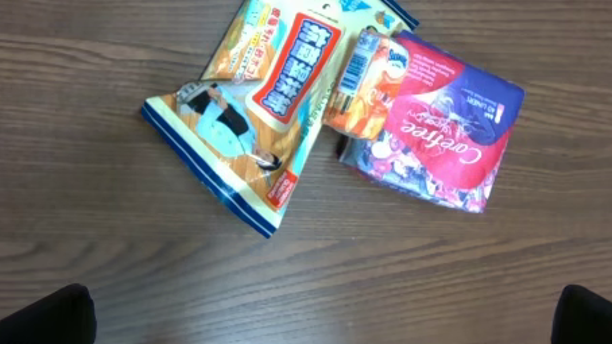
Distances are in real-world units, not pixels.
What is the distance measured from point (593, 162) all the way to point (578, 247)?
0.306 feet

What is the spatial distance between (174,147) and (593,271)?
1.508ft

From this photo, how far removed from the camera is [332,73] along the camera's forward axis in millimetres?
329

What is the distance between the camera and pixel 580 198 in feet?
1.517

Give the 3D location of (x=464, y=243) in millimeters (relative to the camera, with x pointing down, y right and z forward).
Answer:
(72, 159, 439)

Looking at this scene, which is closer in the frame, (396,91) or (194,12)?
(396,91)

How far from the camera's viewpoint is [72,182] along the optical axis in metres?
0.355

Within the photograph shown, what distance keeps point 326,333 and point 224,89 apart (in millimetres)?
245

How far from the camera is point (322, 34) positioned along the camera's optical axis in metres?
0.339

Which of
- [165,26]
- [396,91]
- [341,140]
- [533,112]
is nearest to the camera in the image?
[396,91]

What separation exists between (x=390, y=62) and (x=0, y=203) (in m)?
0.319

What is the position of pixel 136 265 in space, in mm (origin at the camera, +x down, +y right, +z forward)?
(78, -142, 374)

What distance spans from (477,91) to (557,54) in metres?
0.147

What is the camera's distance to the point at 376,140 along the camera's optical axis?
0.348 m

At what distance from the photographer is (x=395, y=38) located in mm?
346

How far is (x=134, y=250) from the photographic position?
372 mm

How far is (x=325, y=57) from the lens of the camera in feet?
1.104

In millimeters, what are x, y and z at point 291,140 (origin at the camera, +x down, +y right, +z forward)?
(-24, -11, 335)

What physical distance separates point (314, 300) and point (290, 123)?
0.571ft

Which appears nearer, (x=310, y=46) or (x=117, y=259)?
(x=310, y=46)

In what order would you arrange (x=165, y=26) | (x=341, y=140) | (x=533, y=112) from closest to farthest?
(x=165, y=26) < (x=341, y=140) < (x=533, y=112)

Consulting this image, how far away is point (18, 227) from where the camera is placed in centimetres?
35.1

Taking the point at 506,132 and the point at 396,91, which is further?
the point at 506,132
